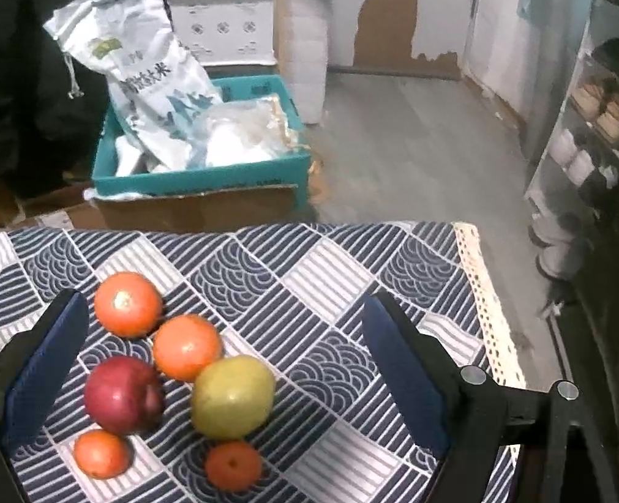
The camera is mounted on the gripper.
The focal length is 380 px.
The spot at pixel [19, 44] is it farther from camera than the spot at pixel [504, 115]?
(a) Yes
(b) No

b

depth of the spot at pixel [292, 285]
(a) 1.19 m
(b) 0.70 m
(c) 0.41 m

c

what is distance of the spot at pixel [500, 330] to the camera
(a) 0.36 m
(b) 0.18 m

a

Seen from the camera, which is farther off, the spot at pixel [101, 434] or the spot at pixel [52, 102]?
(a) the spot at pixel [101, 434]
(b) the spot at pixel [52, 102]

b

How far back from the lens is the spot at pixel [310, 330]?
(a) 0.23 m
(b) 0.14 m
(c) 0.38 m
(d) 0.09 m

c

